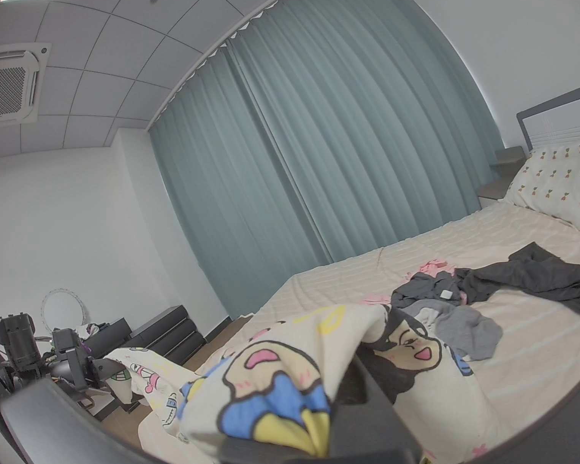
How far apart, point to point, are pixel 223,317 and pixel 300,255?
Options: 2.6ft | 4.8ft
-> 4.8ft
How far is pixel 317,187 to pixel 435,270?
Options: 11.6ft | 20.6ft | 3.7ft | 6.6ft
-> 3.7ft
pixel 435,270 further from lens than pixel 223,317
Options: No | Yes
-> No
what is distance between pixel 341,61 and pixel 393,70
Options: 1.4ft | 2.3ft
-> 1.4ft
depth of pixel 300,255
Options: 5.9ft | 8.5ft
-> 5.9ft
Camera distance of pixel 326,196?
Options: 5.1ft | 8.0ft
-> 5.1ft
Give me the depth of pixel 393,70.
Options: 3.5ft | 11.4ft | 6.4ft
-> 3.5ft
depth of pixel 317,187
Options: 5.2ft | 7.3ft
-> 5.2ft
